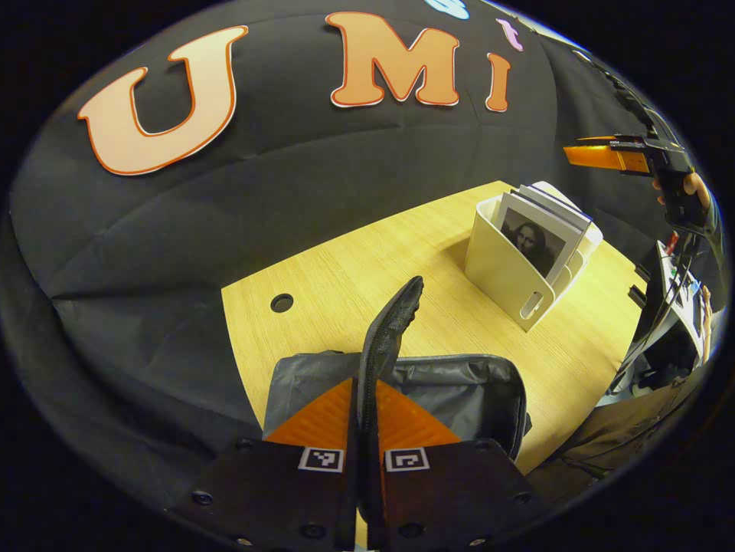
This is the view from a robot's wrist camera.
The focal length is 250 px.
viewer distance to the surface at <157, 221> (mm) ... 366
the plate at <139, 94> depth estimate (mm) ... Not in the image
measured depth of the pale wood tabletop at <360, 268> (mm) ... 624
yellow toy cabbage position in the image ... No yellow toy cabbage in this image
